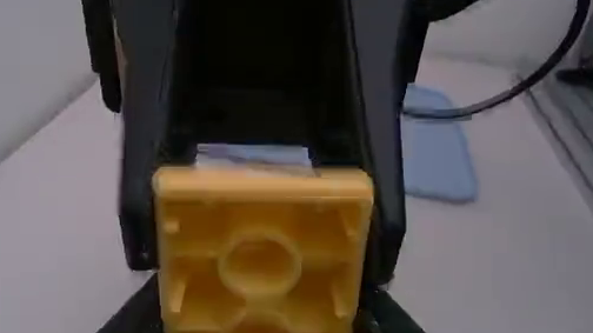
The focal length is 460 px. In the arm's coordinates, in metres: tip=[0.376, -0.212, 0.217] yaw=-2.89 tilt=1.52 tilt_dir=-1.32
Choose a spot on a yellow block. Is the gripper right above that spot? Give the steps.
Yellow block: at (261, 305)
Where the gripper would land: below the picture
Offset right in the picture ~ -0.001 m
Offset up in the picture ~ -0.018 m (measured in the arm's xy plane; from this camera angle, the point appears above the landing spot)
Picture right, in the arm's axes = (cos(yaw), sin(yaw)) = (cos(-2.89), sin(-2.89)) = (-0.969, -0.249)
Picture up, in the arm's axes = (-sin(yaw), cos(yaw)) = (0.249, -0.969)
Move = offset right * picture right + offset up * picture up = -0.001 * (-0.969, -0.249) + (-0.018) * (0.249, -0.969) = (-0.004, 0.018) m
New position = tip + move = (0.376, -0.212) + (-0.004, 0.018) = (0.372, -0.194) m
Length of the move = sqrt((-0.004)**2 + 0.018**2) = 0.018 m
Lined up (within 0.02 m)? 0.018 < 0.02, so yes
